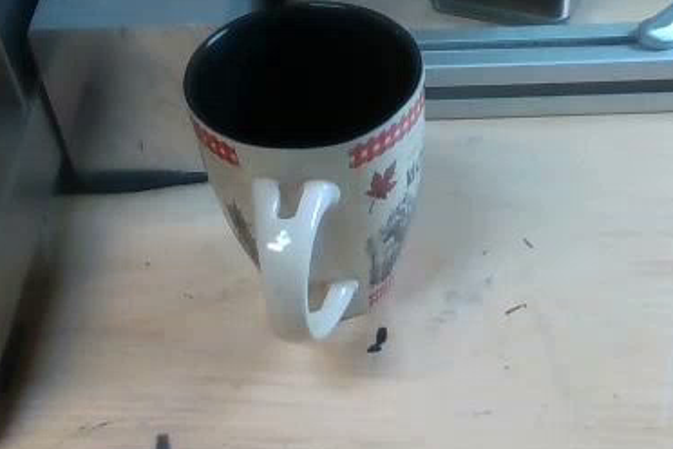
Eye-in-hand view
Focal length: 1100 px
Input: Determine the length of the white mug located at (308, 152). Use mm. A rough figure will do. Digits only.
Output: 120
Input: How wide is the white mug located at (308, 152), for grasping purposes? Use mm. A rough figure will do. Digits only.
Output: 73
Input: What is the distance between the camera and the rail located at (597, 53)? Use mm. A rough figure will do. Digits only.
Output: 500
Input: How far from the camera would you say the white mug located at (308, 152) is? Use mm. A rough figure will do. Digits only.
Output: 345
